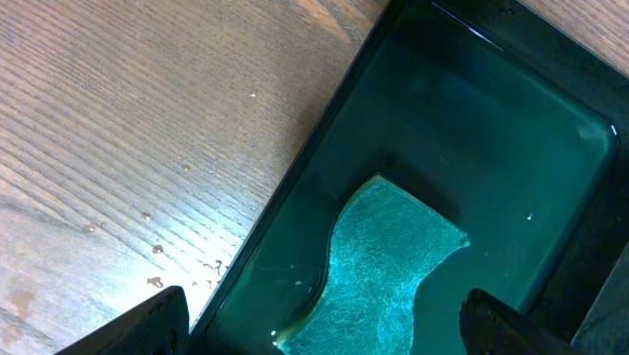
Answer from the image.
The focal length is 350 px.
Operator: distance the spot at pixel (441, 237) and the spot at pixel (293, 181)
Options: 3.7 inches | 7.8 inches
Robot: 3.7 inches
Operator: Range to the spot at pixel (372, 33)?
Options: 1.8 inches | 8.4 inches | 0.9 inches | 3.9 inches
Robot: 8.4 inches
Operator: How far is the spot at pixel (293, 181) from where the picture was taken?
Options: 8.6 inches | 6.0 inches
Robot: 8.6 inches
